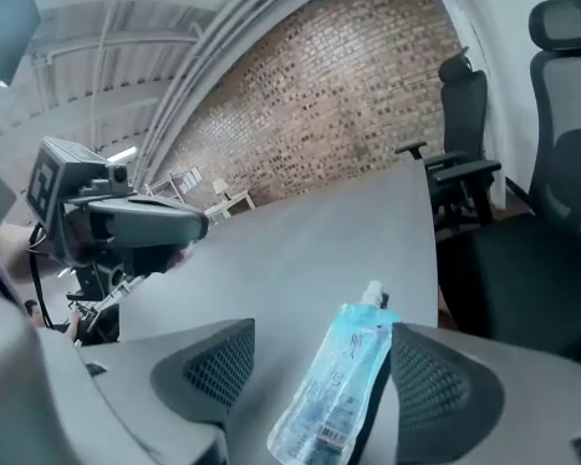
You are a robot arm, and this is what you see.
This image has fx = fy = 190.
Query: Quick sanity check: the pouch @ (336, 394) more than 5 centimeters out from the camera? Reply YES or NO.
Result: YES
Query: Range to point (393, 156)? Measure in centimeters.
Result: 159
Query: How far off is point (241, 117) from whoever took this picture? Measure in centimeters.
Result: 227
